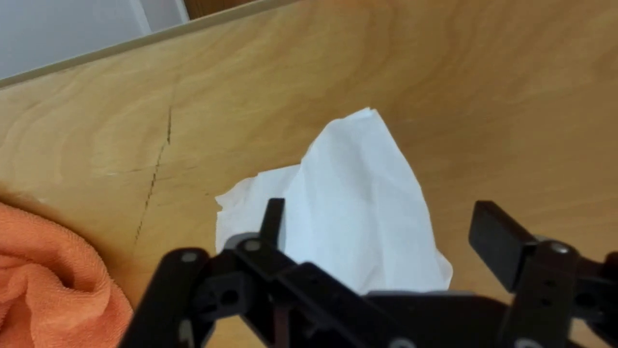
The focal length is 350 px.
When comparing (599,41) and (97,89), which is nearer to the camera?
(599,41)

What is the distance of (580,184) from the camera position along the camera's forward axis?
0.579 ft

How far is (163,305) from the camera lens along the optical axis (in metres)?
0.088

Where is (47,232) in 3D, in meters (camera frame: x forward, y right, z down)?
(0.249, -0.185, 0.040)

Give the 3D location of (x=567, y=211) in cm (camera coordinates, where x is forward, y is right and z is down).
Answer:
(18.3, 13.2, 1.9)

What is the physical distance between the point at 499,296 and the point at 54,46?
70.7cm

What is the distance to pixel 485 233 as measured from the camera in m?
0.148

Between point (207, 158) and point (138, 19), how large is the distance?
697 mm

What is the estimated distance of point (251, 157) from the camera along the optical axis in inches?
8.08

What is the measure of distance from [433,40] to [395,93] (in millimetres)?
29

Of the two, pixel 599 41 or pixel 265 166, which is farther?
pixel 265 166

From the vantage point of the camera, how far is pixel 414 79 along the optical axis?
172mm

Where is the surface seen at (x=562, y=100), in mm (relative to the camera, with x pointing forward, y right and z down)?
(163, 115, -34)

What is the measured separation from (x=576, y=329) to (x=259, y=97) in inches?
8.99

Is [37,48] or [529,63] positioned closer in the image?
[529,63]

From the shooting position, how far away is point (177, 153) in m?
0.214

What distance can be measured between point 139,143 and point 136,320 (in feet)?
0.516

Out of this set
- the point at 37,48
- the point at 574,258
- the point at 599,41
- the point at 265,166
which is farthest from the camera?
the point at 37,48

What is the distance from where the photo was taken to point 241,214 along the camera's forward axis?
21.4 cm

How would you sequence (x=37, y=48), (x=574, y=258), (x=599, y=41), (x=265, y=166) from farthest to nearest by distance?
1. (x=37, y=48)
2. (x=265, y=166)
3. (x=599, y=41)
4. (x=574, y=258)

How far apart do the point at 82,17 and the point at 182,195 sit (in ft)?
1.953

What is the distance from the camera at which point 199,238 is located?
0.776ft

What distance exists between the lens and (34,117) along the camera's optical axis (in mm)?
223
